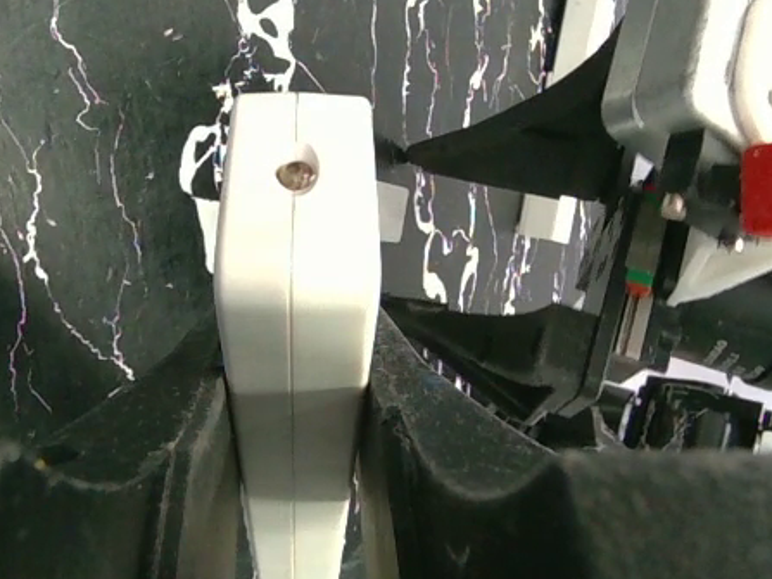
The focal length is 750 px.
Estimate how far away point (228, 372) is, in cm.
10.4
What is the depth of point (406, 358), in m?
0.11
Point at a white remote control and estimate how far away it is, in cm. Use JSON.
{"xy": [292, 308], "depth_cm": 9.4}
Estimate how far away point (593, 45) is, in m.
0.44
